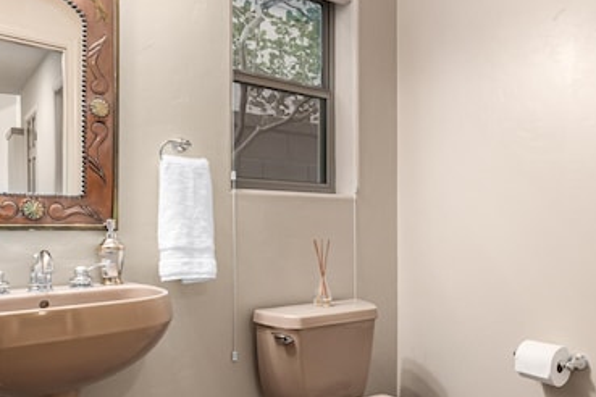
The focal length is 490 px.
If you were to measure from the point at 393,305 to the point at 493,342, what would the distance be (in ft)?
1.52

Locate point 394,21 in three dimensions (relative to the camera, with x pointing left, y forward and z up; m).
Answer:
(-0.43, 2.22, 0.78)

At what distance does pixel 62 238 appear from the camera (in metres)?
1.36

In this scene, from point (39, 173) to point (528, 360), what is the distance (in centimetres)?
158

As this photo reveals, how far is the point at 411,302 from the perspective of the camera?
209 cm

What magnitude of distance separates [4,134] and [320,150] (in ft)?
3.99

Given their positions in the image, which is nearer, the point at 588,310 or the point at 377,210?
the point at 588,310

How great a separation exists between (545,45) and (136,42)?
134 cm

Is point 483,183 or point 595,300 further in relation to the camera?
point 483,183

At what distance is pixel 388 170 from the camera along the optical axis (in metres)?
2.15

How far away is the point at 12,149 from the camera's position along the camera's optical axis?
130 cm

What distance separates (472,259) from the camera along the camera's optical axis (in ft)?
6.15

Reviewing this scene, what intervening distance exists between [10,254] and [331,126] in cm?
134

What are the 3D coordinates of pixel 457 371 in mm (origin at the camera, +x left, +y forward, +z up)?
(-625, 1891, -684)

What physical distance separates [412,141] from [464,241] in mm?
494

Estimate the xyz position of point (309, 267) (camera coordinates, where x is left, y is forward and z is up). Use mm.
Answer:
(-42, 1874, -269)

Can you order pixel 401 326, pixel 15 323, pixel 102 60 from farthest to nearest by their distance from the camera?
pixel 401 326 > pixel 102 60 > pixel 15 323

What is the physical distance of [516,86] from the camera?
5.82 feet

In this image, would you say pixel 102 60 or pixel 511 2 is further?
pixel 511 2

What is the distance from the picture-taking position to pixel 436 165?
6.64ft

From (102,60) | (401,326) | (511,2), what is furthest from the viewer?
(401,326)

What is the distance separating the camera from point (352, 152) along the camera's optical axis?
2.06 metres

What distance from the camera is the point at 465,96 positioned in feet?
6.34
